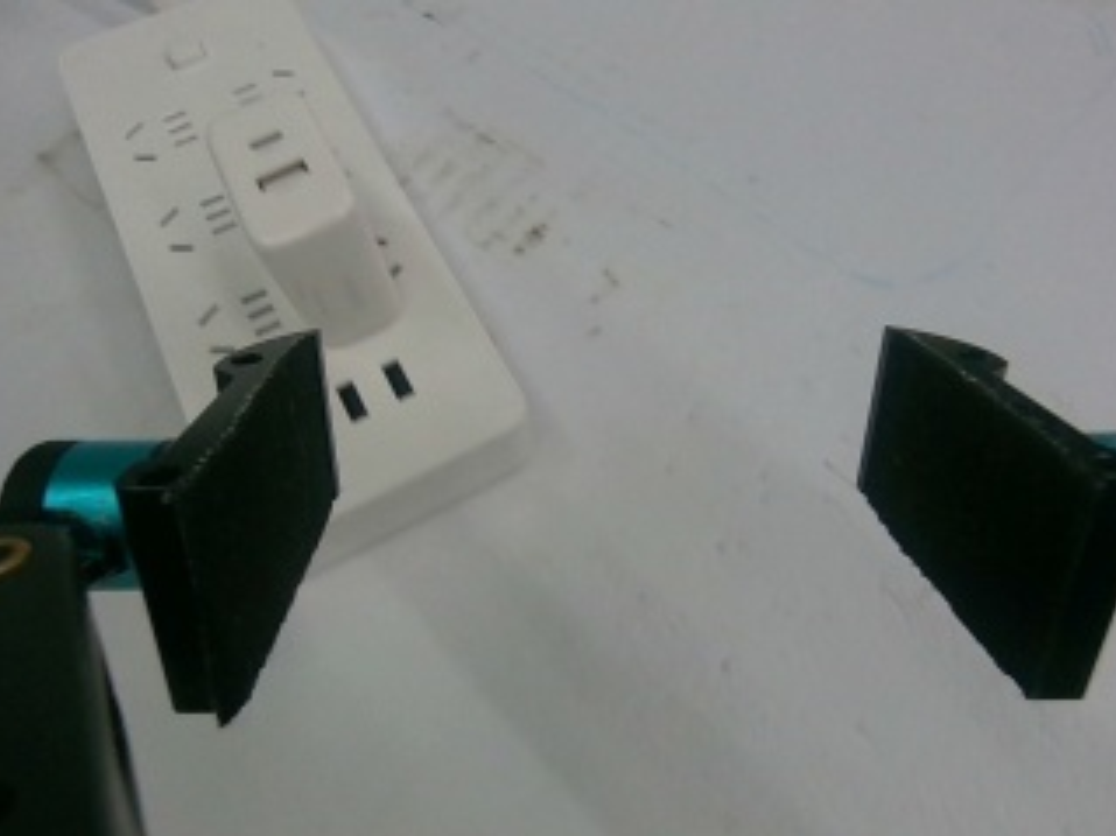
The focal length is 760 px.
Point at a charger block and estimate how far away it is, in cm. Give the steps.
Location: (306, 218)
Endpoints: (248, 108), (362, 336)
Size in pixels = sqrt((362 - 248)**2 + (336 - 108)**2) = 255 px
True size ~ 6.5 cm
Depth = focal length * true size / size in pixels = 760 * 6.5 / 255 = 19.4 cm
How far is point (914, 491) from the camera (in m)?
0.100
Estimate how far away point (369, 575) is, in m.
0.220
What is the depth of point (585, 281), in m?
0.261
